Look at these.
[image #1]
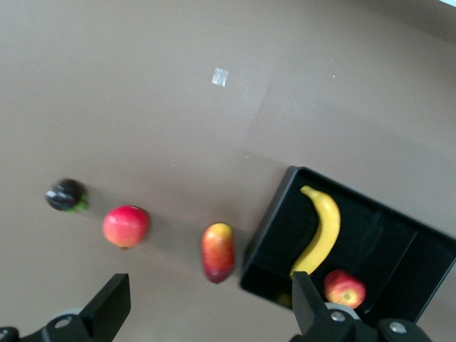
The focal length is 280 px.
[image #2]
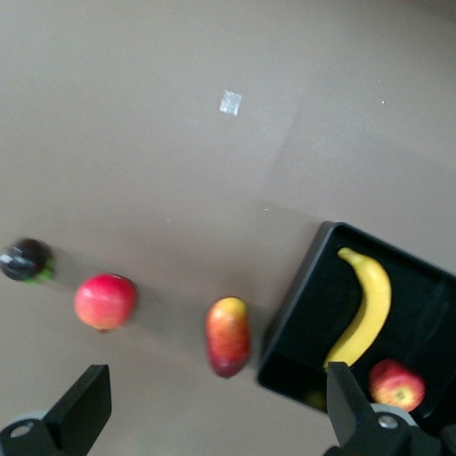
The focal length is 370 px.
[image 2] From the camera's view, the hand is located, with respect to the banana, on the left.
